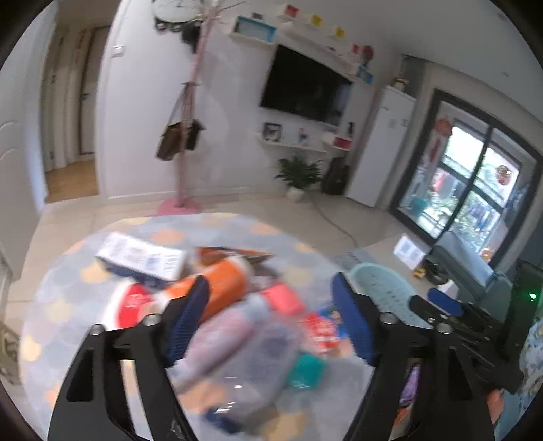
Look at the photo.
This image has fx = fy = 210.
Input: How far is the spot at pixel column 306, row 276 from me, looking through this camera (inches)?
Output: 13.4 in
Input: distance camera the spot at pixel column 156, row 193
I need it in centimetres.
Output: 160.4 cm
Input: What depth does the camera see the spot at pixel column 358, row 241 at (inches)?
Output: 77.0 in
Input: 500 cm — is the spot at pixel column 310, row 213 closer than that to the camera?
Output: yes
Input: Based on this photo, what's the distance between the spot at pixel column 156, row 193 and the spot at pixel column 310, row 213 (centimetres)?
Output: 151.2 cm
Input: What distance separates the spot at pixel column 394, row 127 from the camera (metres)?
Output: 2.094 m
